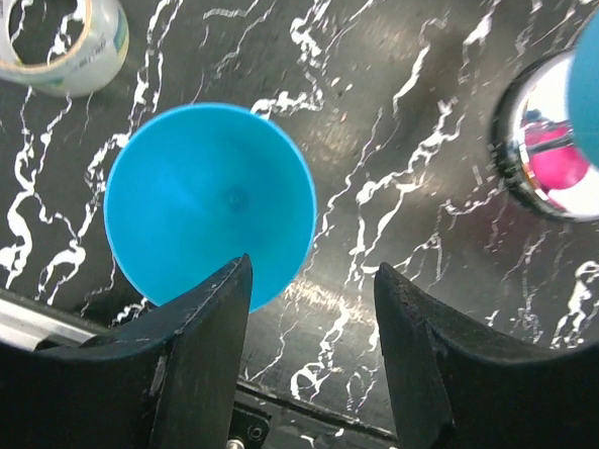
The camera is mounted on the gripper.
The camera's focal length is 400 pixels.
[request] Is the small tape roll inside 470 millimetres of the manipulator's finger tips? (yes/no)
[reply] yes
